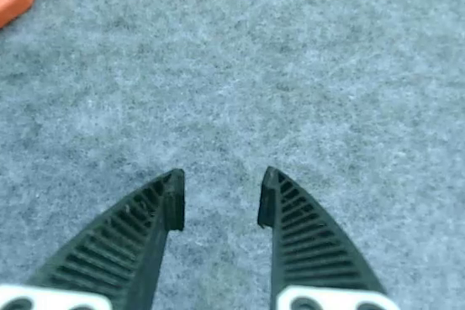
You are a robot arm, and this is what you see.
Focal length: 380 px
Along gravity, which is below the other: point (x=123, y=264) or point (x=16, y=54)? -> The one that's lower is point (x=16, y=54).
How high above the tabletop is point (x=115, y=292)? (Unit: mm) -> Measured up from the tabletop, point (x=115, y=292) is at 63 millimeters.
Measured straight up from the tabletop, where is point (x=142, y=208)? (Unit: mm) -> Point (x=142, y=208) is 39 millimeters above the tabletop.
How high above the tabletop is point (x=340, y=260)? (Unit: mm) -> Measured up from the tabletop, point (x=340, y=260) is at 54 millimeters.
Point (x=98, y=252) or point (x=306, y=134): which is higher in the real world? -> The one that's higher is point (x=98, y=252).
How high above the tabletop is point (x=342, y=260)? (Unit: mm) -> Point (x=342, y=260) is 54 millimeters above the tabletop.
